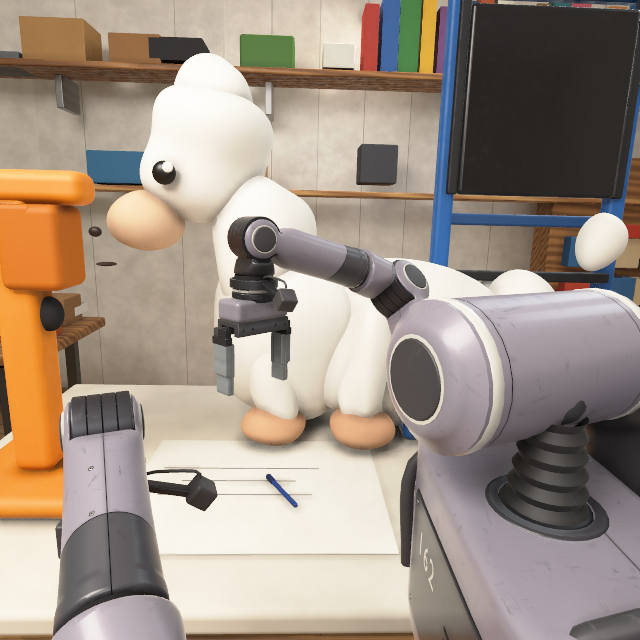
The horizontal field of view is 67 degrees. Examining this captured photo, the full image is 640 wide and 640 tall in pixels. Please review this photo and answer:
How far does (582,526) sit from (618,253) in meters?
1.301

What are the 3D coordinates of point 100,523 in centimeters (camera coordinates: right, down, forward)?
(-14.7, 13.6, 32.3)

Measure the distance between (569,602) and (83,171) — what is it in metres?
3.504

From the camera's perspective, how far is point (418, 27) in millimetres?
2706

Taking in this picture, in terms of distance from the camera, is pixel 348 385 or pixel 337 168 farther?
pixel 337 168

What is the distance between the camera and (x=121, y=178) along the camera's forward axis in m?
2.771

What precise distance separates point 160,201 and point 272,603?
1.019 meters

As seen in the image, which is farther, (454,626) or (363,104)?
(363,104)

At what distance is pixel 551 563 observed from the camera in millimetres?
362

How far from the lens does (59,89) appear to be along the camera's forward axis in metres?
2.770

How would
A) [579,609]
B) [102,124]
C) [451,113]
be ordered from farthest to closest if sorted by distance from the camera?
[102,124], [451,113], [579,609]

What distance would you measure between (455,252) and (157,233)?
8.089 ft

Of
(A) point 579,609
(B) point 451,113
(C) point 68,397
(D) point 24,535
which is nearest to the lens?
(A) point 579,609

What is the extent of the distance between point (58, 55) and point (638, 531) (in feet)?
10.541

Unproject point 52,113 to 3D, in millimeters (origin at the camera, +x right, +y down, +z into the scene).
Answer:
(-1703, -1315, 3073)

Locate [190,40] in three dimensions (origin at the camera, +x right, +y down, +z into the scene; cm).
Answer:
(-70.6, -152.3, 262.9)

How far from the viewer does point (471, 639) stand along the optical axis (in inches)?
14.50

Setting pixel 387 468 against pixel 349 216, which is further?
pixel 349 216

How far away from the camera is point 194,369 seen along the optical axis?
3465 millimetres

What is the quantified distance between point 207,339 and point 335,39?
2.137 meters

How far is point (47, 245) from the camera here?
39.10 inches

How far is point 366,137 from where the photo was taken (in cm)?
316.4

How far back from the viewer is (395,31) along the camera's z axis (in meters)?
2.707
